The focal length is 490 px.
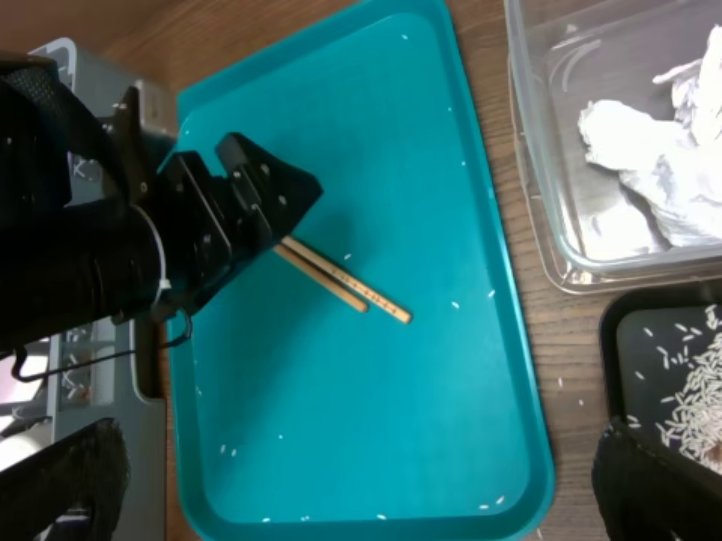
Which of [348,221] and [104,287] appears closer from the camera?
[104,287]

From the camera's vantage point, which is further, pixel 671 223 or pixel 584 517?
pixel 584 517

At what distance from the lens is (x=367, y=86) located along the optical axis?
401mm

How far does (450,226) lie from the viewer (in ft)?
1.165

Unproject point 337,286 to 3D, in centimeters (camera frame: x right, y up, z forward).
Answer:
(-1.8, -1.2, 38.4)

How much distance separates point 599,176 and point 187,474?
0.395 meters

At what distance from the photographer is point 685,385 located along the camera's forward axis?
0.921ft

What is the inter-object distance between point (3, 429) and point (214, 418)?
0.682ft

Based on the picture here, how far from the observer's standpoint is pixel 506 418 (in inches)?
12.61

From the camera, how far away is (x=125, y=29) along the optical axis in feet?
1.829

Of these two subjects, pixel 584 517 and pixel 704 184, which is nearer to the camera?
pixel 704 184

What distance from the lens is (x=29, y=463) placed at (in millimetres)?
72

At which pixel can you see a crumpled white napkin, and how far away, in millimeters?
(709, 136), 261 millimeters

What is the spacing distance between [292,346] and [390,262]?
107mm

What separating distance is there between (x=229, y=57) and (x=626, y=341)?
0.427m

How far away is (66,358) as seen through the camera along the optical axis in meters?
0.381

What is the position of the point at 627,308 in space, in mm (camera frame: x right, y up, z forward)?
(164, -24, 299)

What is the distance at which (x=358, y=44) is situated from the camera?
410 mm
